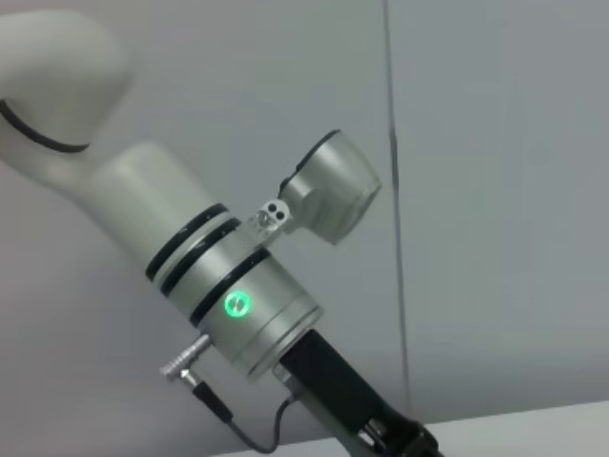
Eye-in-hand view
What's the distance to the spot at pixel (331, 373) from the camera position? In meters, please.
0.527
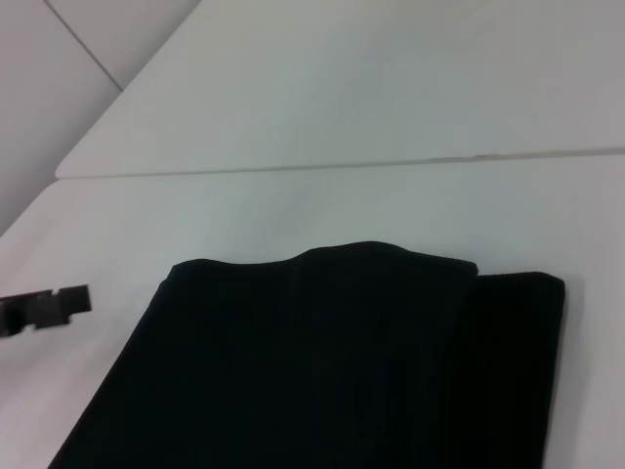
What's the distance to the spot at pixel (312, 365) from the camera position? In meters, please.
0.320
